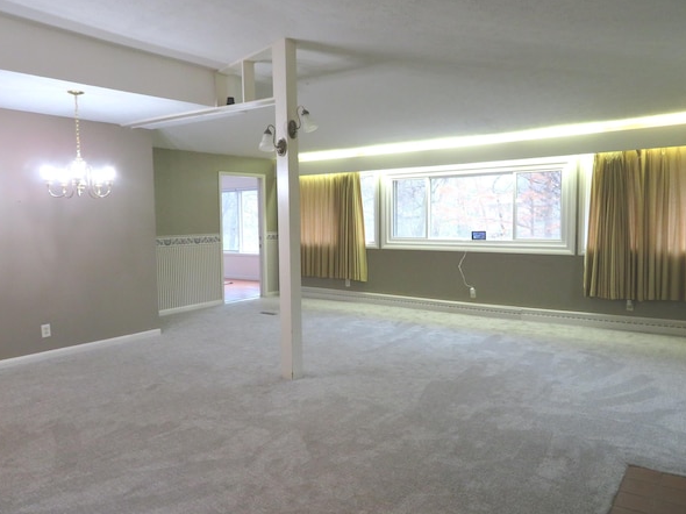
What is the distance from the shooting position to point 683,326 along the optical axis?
532 cm

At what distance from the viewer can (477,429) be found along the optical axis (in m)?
3.06

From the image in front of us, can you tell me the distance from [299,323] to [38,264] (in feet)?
8.61

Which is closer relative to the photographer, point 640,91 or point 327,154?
point 640,91

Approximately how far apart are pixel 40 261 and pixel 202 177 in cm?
296

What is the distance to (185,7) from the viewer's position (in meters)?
2.76

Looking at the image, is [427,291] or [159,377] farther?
[427,291]

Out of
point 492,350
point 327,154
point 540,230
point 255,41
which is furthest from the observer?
point 327,154

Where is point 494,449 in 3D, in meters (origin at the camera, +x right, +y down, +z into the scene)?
(0.86, 1.09, 2.80)

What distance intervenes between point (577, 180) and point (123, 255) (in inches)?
206

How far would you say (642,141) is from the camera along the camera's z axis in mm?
5288

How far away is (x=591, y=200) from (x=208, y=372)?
14.9 ft

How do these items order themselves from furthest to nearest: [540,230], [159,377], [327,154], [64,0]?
1. [327,154]
2. [540,230]
3. [159,377]
4. [64,0]

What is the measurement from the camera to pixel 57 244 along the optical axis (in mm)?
4697

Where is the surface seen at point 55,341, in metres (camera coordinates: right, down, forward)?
(-2.77, 0.81, 4.72)

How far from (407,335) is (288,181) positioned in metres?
2.50

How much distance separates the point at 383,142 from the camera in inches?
264

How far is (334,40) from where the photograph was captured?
10.6 feet

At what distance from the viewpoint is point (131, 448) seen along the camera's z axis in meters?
2.84

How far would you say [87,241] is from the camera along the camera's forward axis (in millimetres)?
4937

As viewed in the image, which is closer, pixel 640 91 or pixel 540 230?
pixel 640 91

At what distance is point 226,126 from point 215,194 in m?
2.04

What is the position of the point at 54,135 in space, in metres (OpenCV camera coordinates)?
(-2.74, -1.15, 4.63)
